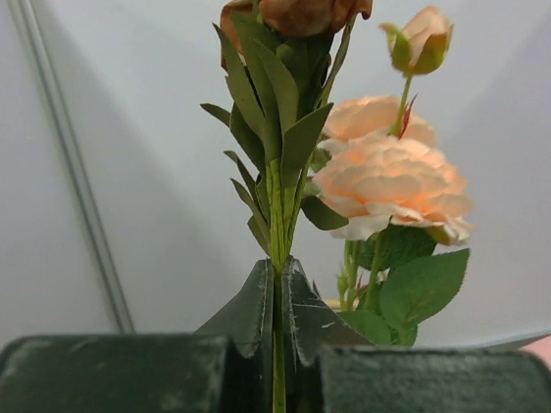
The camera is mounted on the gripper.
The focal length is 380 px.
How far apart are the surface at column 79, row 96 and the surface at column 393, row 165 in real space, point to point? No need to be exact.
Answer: 700mm
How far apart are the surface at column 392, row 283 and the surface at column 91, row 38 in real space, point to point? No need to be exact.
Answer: 717mm
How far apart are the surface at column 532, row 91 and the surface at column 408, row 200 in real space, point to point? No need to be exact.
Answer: 757mm
